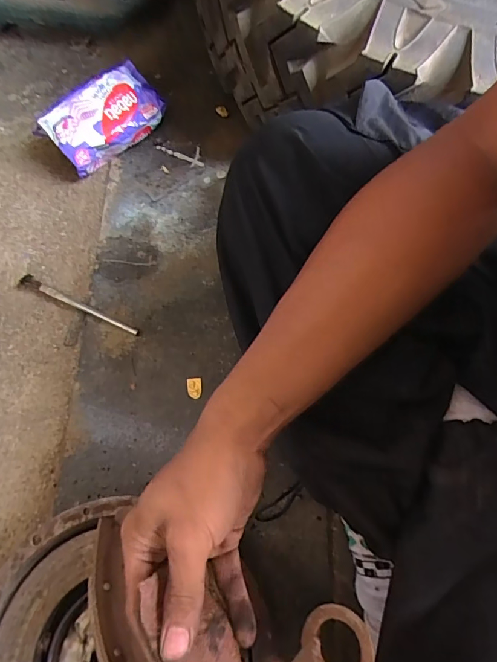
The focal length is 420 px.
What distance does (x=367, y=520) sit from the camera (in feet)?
1.120

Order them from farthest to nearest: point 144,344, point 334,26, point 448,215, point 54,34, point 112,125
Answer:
point 54,34 → point 112,125 → point 144,344 → point 334,26 → point 448,215

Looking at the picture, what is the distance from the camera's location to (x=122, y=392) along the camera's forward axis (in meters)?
0.487

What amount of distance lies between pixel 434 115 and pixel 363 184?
129 mm

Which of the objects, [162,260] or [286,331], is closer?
[286,331]

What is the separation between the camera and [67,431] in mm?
473

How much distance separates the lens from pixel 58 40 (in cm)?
64.6

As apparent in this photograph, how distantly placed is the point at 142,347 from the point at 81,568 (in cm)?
23.1

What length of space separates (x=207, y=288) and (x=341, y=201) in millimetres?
255

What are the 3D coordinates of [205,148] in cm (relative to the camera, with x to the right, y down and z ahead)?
(-6.1, -25.6, 59.0)

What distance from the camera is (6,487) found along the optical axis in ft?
1.494

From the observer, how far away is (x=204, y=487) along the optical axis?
0.253 metres

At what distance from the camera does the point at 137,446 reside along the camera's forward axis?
46.5 centimetres

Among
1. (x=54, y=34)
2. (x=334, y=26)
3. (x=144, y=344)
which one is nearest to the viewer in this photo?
(x=334, y=26)

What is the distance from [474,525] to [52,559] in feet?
1.161

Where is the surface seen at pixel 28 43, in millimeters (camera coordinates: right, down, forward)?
(-340, -445, 650)

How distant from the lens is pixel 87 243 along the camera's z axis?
55.2 centimetres

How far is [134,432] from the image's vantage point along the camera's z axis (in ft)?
1.548

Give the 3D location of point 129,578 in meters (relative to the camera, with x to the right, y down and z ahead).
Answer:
(-0.073, 0.153, 0.260)

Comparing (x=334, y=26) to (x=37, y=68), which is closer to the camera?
(x=334, y=26)

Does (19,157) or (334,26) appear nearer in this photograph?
(334,26)

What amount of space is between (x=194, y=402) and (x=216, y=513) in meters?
0.231

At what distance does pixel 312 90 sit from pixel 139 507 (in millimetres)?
416
